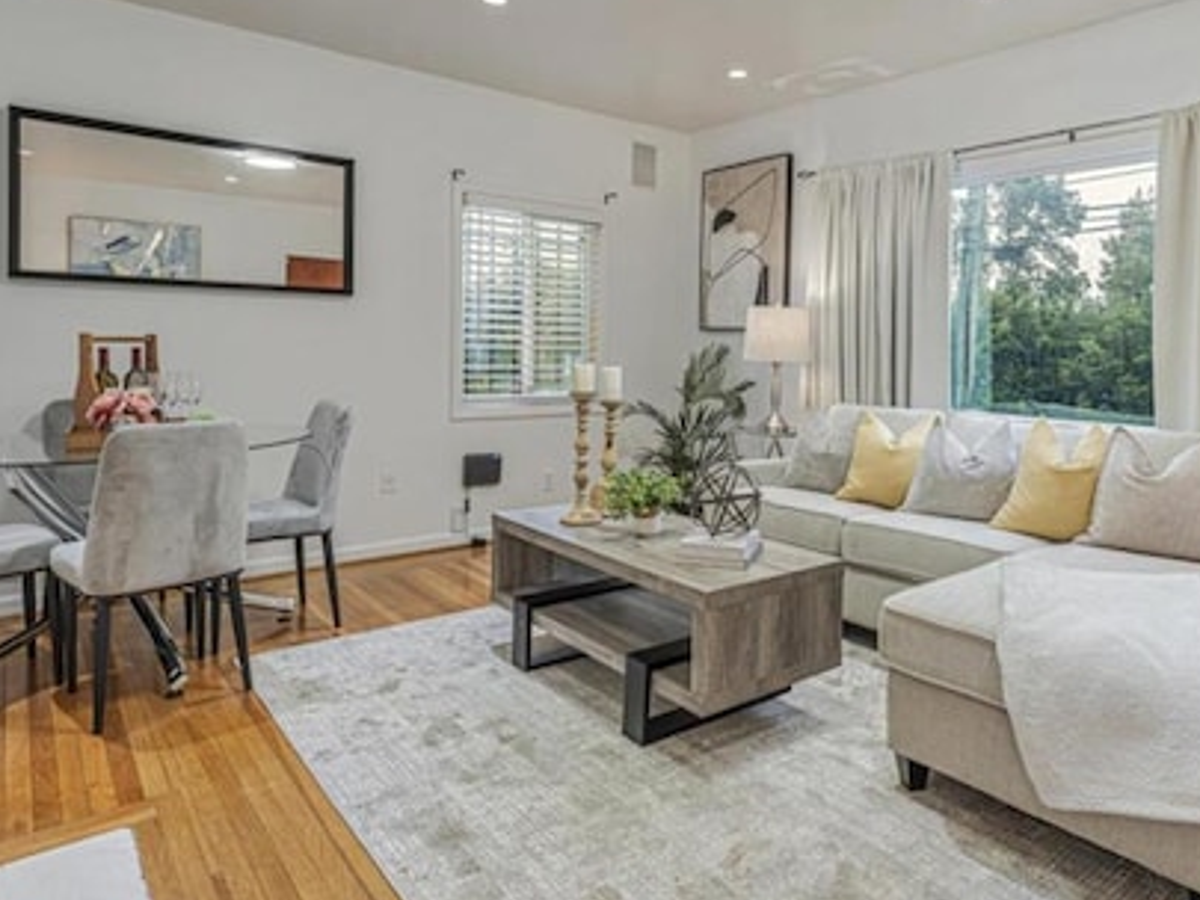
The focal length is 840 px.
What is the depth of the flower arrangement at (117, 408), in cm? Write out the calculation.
Endpoints: (83, 413), (157, 402)
Real size ~ 26.7 cm
Apparent size = sqrt((157 - 83)**2 + (413 - 402)**2) = 75 px
Distance from the camera = focal length * real size / apparent size = 840 * 26.7 / 75 = 299.0 cm
